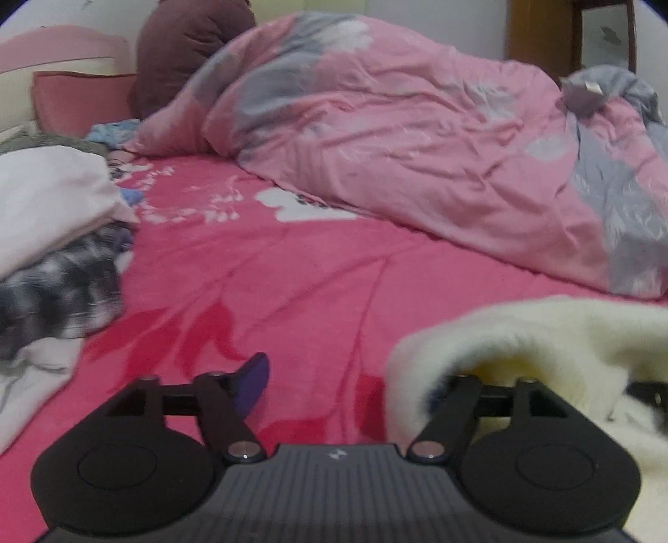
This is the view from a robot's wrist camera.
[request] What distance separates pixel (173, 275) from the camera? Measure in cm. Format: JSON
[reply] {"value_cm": 26.6}
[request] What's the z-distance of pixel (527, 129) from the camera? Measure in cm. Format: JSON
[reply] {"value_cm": 43.7}
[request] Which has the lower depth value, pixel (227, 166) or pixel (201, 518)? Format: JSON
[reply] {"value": "pixel (201, 518)"}
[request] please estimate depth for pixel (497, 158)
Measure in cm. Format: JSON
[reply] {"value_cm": 35.8}
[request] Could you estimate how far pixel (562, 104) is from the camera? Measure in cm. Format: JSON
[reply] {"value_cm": 43.9}
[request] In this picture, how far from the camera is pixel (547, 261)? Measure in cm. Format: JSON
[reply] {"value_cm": 29.2}
